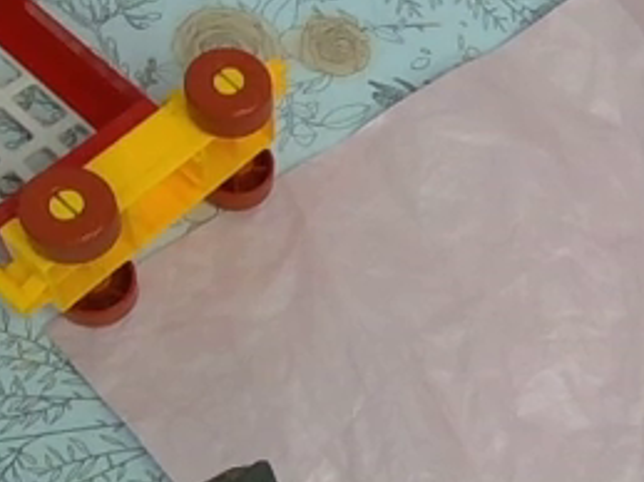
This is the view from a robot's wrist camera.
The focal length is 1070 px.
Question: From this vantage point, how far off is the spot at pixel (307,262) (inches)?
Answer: Looking through the camera, the spot at pixel (307,262) is about 15.9 in away.

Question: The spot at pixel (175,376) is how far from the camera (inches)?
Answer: The camera sees the spot at pixel (175,376) at a depth of 15.1 in.

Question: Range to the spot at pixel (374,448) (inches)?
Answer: The spot at pixel (374,448) sits 15.0 in from the camera.

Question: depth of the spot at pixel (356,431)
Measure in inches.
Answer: The image puts the spot at pixel (356,431) at a depth of 15.1 in.

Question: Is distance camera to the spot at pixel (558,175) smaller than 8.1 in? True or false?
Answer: false

